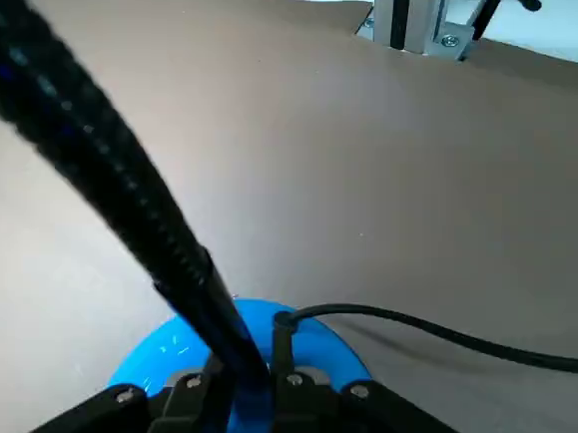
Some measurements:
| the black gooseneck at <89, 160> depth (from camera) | 0.045 m. |
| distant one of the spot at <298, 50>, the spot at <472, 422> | The spot at <298, 50>. |
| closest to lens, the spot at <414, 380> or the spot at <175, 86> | The spot at <414, 380>. |
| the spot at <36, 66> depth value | 0.038 m. |
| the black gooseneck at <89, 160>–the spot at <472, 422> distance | 0.187 m. |
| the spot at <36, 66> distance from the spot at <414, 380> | 0.187 m. |
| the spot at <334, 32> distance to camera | 0.305 m. |
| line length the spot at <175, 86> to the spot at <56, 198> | 0.122 m. |
